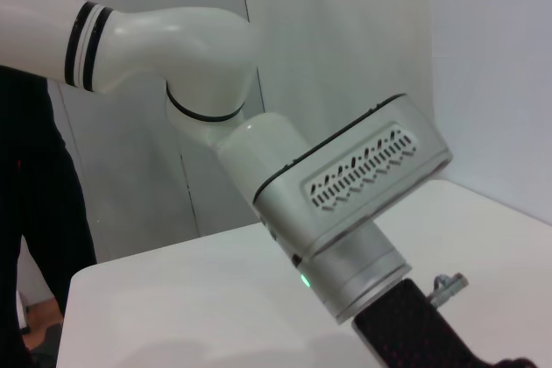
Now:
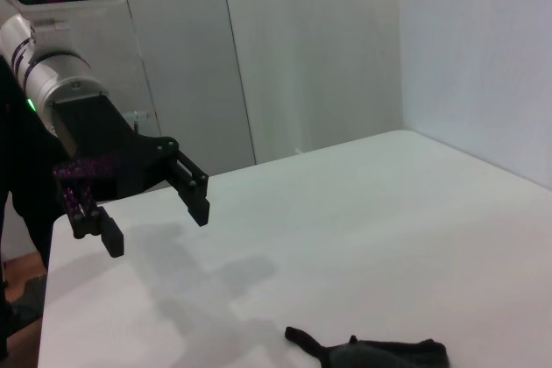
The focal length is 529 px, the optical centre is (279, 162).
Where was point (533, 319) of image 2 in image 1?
out of view
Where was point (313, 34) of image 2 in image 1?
[340, 78]
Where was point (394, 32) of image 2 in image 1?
[426, 77]
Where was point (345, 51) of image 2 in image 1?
[374, 95]
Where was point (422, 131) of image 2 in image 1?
[460, 181]
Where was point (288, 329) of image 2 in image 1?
out of view
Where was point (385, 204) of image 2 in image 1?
[425, 264]
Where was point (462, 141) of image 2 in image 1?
[504, 193]
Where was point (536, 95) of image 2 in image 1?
out of view
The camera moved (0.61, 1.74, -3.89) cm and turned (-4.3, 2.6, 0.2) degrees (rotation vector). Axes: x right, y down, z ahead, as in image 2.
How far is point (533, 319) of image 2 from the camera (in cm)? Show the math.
In image 1: out of view, so can't triangulate
Depth by eye: about 44.5 cm
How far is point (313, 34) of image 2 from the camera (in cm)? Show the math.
In image 1: (340, 78)
Lens distortion: small
With the camera's turn undone = (340, 78) rotated by (4.3, -2.6, -0.2) degrees = (316, 37)
Shift in x = 316 - 313 = 3 px, too small to triangulate
Depth by eye: about 141.4 cm
